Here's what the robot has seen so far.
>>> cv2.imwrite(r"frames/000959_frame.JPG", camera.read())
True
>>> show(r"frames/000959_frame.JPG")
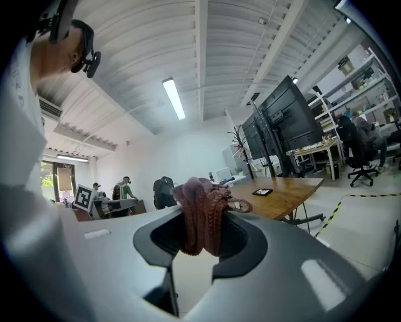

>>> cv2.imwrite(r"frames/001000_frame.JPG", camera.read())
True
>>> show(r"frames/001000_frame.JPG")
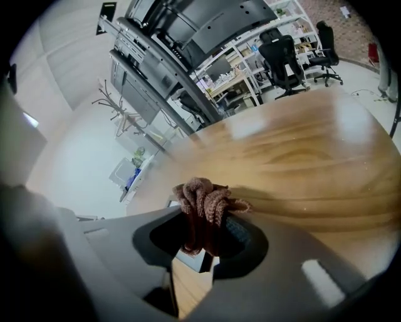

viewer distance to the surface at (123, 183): 0.88 metres
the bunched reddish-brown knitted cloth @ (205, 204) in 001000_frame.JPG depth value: 0.09 metres
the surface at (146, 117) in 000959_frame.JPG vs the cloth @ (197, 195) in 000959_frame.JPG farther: the surface at (146, 117) in 000959_frame.JPG
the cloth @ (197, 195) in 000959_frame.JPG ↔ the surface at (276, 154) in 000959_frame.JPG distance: 1.31 metres
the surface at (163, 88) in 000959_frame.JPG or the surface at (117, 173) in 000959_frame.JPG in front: the surface at (163, 88) in 000959_frame.JPG
